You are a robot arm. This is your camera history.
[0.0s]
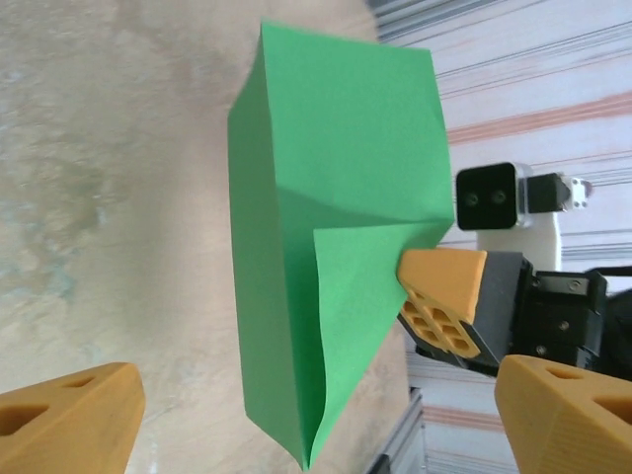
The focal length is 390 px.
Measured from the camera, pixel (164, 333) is 25.7 cm away.
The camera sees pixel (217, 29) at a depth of 32.4 cm.
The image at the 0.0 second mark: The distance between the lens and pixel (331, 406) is 15.0 cm.
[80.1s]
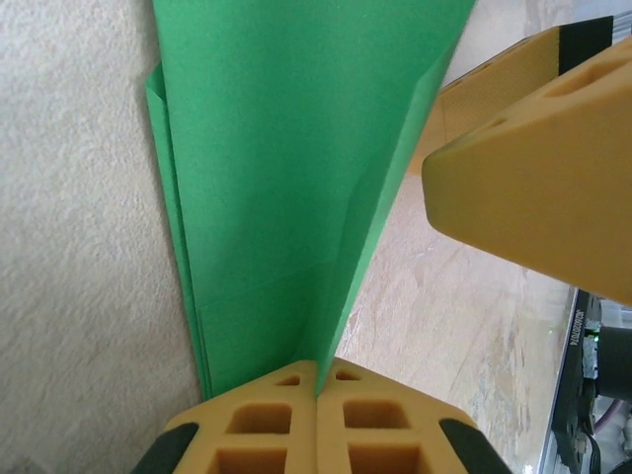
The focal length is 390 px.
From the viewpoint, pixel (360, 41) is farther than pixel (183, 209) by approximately 2.1 cm.
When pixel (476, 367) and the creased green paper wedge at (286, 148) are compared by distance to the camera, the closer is the creased green paper wedge at (286, 148).
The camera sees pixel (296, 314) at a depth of 9.7 cm.
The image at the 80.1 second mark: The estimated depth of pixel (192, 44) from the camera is 7.7 cm.
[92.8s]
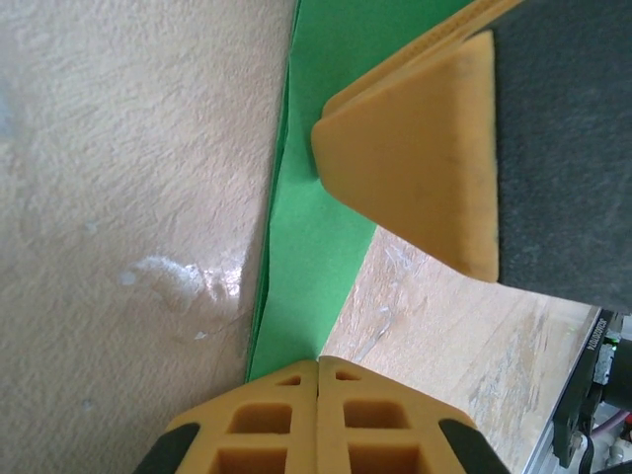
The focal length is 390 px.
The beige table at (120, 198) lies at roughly 6.0 cm from the camera.
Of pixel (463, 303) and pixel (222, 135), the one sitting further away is pixel (463, 303).
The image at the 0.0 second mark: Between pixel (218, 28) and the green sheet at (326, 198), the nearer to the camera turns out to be the green sheet at (326, 198).
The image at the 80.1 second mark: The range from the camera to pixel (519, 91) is 12.4 cm.
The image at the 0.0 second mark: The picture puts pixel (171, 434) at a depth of 25.5 cm.
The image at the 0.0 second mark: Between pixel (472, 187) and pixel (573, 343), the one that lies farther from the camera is pixel (472, 187).
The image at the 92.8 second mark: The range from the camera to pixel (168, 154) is 6.4 cm.
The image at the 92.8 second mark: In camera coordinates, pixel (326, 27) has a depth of 8.2 cm.
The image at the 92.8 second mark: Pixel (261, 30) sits 7.2 cm from the camera.
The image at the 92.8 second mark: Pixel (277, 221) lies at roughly 8.1 cm from the camera.
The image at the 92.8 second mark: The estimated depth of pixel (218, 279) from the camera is 7.4 cm.
